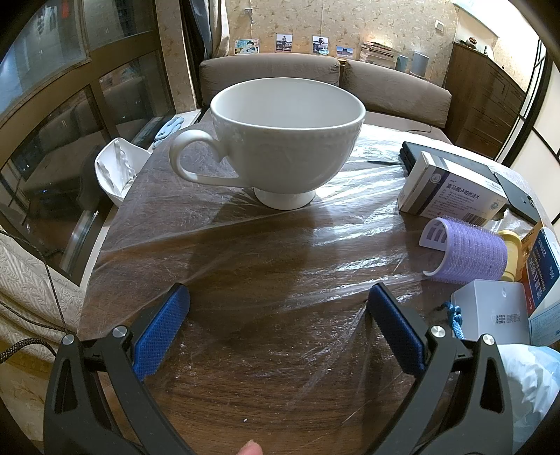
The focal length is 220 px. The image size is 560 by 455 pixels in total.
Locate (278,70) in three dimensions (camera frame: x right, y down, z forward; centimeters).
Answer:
(0.0, -101.1, 112.2)

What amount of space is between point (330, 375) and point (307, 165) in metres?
0.108

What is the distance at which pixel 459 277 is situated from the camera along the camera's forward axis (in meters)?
0.104

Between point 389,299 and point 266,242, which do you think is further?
point 266,242

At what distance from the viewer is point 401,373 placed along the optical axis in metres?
0.084

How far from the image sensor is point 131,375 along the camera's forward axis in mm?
42

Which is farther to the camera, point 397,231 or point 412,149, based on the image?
point 412,149

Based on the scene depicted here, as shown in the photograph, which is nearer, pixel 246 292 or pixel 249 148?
pixel 249 148

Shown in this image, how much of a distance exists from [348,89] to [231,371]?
1.586 metres

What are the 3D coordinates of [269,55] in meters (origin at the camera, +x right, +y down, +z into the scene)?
(-0.057, -1.117, 1.067)

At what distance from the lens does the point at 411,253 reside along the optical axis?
0.424ft

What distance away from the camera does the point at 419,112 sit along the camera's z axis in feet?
3.976

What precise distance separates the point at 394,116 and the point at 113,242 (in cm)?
173.2

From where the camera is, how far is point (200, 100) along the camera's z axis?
1315mm

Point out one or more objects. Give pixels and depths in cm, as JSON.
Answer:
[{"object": "medicine box", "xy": [452, 191], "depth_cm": 11.7}]

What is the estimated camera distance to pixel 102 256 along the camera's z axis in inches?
4.89

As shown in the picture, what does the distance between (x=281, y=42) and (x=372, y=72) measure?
26.90 inches

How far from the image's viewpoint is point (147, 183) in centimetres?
16.8
